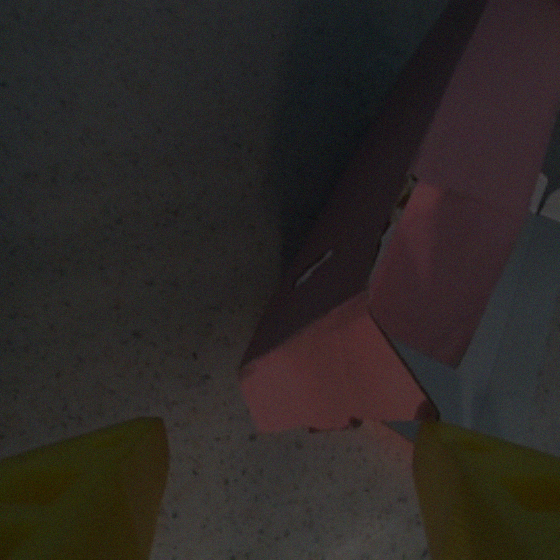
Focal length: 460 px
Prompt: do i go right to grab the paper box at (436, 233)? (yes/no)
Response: Yes.

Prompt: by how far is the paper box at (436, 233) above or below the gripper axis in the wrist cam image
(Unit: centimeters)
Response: In the gripper frame, the vertical correction needed to align with the paper box at (436, 233) is 3.6 centimetres up.

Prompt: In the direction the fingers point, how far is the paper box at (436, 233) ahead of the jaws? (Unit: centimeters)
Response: Along the tool axis, the paper box at (436, 233) sits beyond the tool tip by 2.7 centimetres.

